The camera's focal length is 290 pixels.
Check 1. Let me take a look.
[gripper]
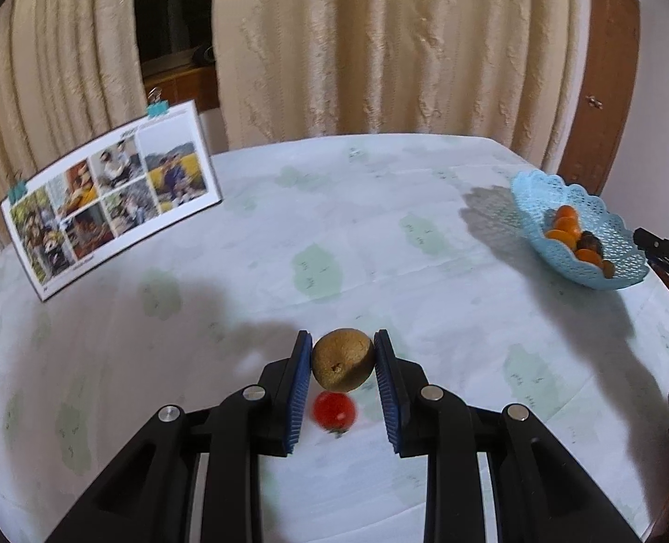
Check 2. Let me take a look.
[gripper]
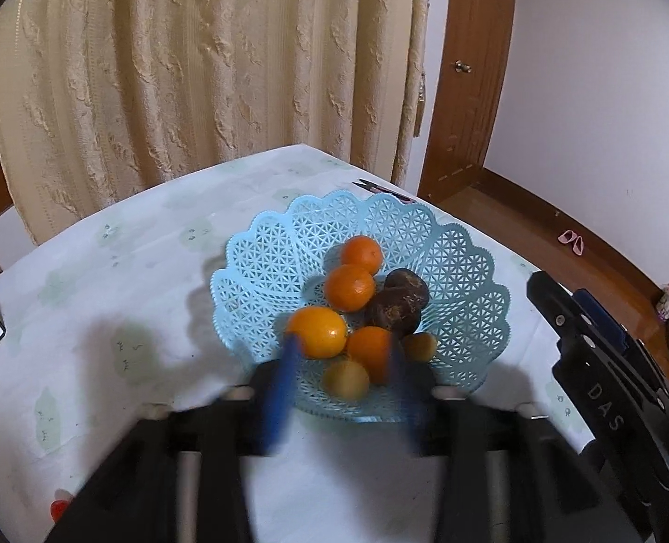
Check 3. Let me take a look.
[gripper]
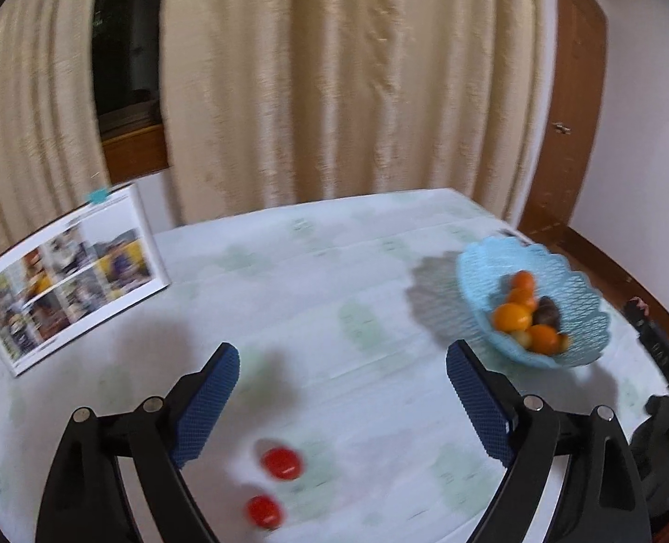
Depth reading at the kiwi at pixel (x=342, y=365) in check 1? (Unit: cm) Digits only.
10.6
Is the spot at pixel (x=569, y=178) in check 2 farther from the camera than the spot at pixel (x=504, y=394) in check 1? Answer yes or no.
yes
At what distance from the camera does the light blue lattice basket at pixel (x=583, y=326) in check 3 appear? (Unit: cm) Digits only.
25.0
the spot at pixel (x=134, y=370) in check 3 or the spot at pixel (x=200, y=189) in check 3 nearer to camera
spot at pixel (x=134, y=370) in check 3
